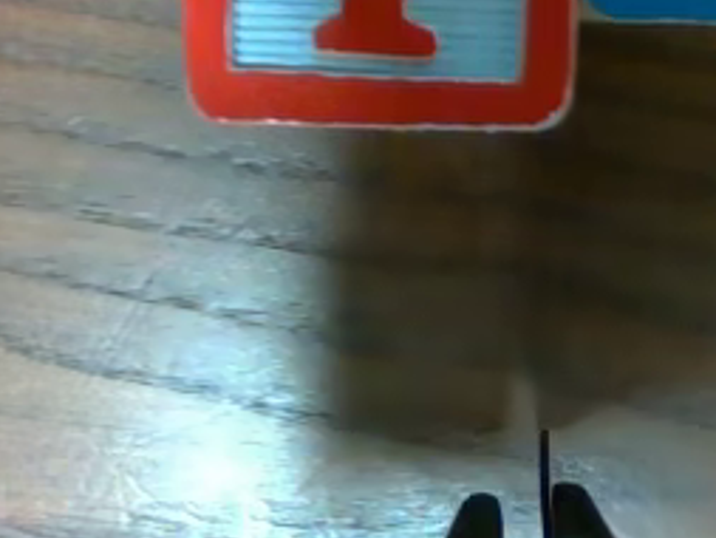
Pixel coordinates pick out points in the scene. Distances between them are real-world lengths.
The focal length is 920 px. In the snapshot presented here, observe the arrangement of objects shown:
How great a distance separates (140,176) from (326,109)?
42 mm

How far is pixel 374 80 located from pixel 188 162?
0.136 feet

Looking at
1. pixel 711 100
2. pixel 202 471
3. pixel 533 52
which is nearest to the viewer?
pixel 533 52

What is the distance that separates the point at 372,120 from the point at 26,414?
6.8 centimetres

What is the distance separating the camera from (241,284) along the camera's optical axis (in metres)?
0.11

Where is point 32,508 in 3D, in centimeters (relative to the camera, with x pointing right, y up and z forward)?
(-3.9, -2.9, 12.2)

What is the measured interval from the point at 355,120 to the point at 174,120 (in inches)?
1.57

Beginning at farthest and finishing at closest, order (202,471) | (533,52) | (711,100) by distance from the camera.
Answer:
(202,471) > (711,100) > (533,52)

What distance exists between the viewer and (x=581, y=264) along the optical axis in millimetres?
103

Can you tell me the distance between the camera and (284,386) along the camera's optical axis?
113mm

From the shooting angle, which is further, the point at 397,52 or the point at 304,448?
the point at 304,448

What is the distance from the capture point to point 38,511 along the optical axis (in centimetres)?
12.2

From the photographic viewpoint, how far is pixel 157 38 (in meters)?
0.10

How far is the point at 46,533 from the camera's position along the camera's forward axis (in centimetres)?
12.3

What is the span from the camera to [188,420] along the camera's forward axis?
0.380 feet

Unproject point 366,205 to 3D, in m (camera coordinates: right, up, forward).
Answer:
(0.001, 0.007, 0.105)

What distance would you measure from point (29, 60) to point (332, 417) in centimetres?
5.3

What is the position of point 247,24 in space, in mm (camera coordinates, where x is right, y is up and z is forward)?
(-8, 19, 73)

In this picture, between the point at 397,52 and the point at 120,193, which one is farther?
the point at 120,193

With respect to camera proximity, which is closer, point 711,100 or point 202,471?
point 711,100

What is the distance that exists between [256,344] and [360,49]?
5.0 centimetres

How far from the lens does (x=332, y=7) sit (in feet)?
0.23

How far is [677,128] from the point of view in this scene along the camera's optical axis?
9.8 centimetres
